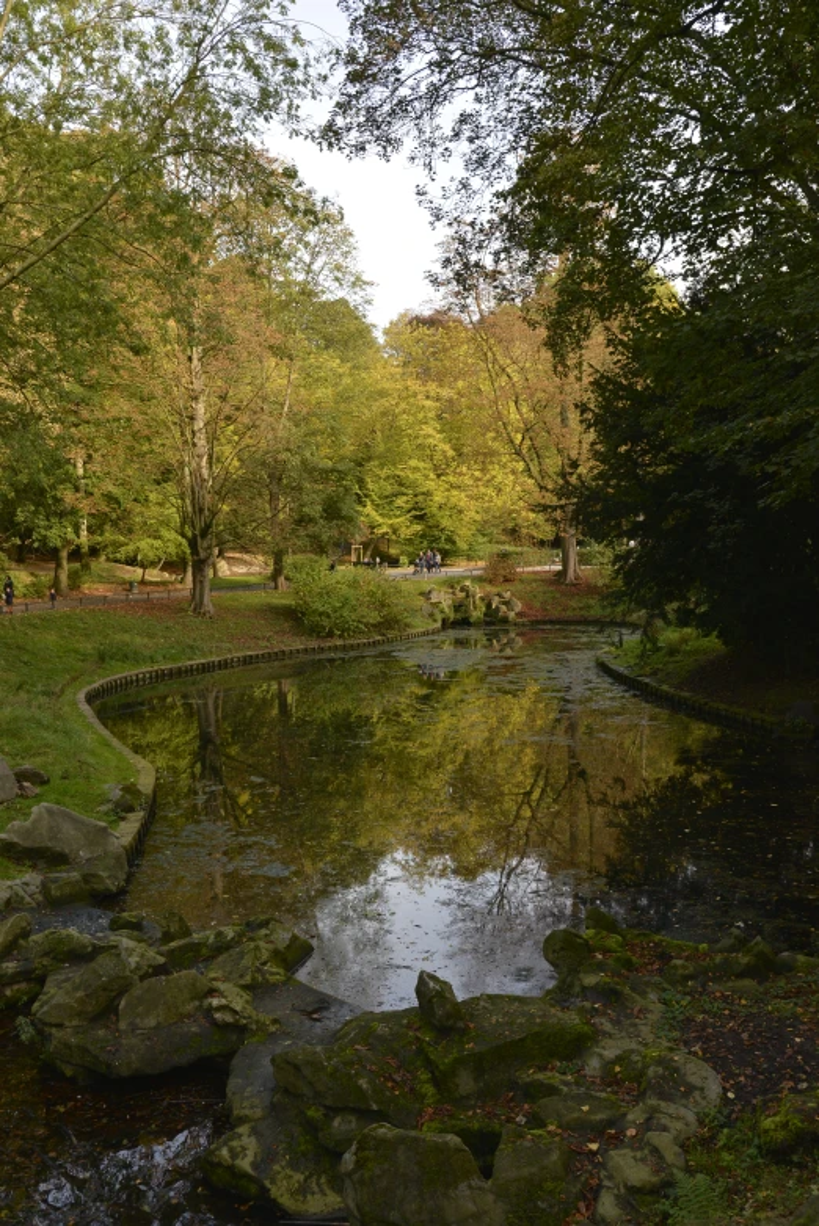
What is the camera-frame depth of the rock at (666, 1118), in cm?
482.8
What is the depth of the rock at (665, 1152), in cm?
454.3
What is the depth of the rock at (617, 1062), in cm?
561.7
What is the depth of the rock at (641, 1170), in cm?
442.2
